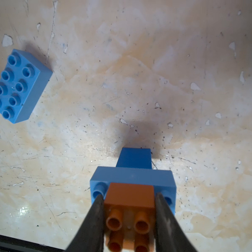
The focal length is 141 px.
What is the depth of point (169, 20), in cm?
12.7
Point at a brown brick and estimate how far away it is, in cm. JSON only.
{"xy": [130, 215], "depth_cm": 8.4}
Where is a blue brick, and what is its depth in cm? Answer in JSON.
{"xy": [135, 158], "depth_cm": 13.9}
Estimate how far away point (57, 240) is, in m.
0.205
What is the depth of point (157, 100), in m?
0.143
